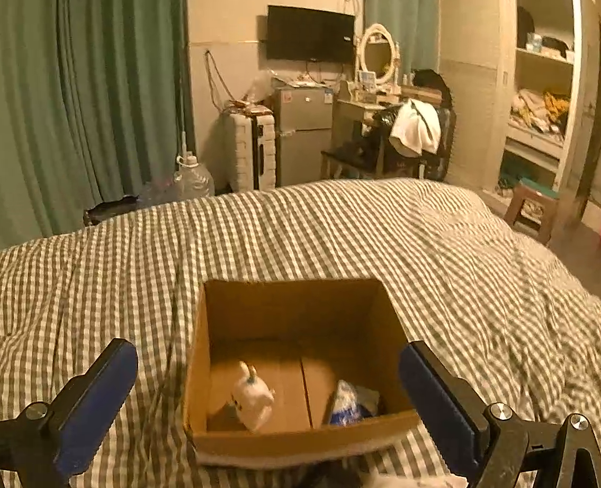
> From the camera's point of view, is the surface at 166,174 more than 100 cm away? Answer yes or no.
Yes
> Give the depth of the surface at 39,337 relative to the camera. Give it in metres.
The camera is 0.358 m from the surface at 39,337.
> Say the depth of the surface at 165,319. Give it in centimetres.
Approximately 46.0 cm.
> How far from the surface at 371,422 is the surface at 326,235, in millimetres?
My estimate is 429 mm.
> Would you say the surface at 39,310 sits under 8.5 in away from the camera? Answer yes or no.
No
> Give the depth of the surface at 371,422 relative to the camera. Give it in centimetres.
Somewhere near 23.5 cm.
